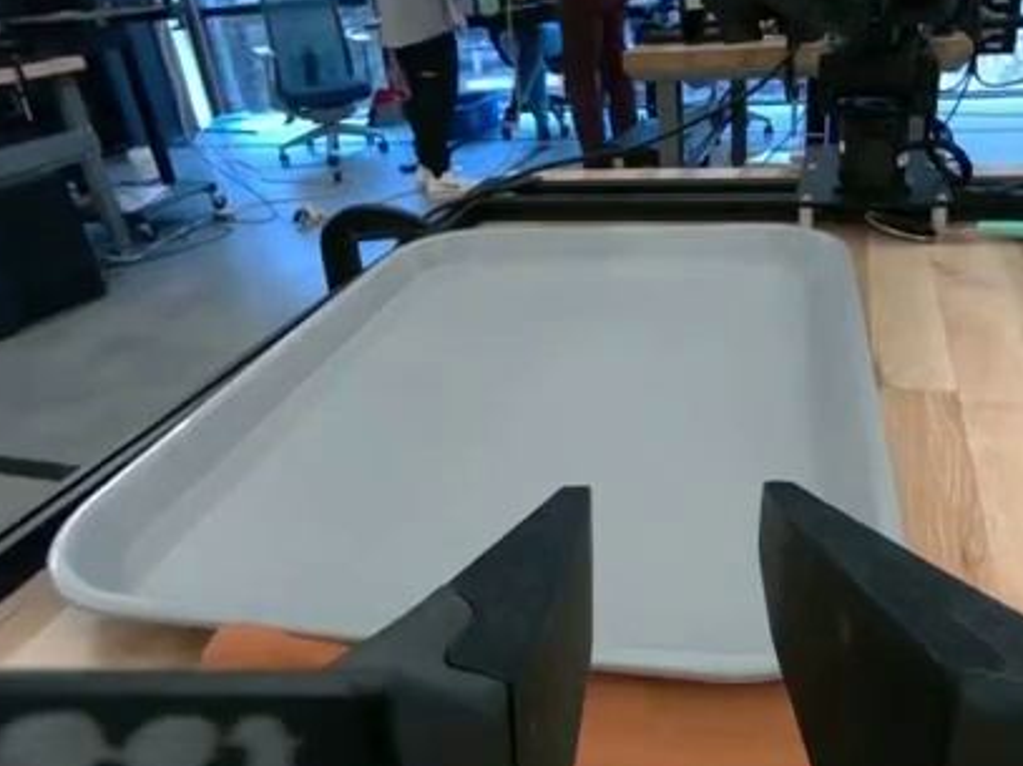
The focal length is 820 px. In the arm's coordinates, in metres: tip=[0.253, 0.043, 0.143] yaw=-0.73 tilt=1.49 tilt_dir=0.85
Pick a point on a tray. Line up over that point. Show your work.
Tray: pixel (551, 410)
Where the gripper would land: below the picture
Gap right in the picture ≈ -0.052 m
Gap up in the picture ≈ 0.308 m
Picture right, in the arm's axes = (cos(yaw), sin(yaw)) = (cos(-0.73), sin(-0.73)) = (0.745, -0.667)
Picture up, in the arm's axes = (-sin(yaw), cos(yaw)) = (0.667, 0.745)
Move = gap right × picture right + gap up × picture up = -0.052 × (0.745, -0.667) + 0.308 × (0.667, 0.745) = (0.167, 0.264) m
New position = tip + move = (0.253, 0.043) + (0.167, 0.264) = (0.420, 0.307) m
Length of the move = √(0.167² + 0.264²) = 0.312 m
Lined up before the move (within 0.02 m)? 0.312 ≥ 0.02, so no
